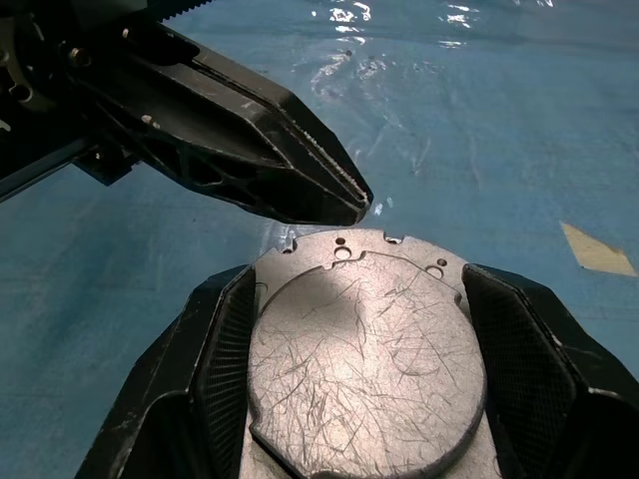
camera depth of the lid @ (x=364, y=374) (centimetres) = 7.8
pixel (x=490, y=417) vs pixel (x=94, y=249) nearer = pixel (x=490, y=417)
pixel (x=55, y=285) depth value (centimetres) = 14.5
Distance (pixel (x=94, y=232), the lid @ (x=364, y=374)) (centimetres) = 13.6
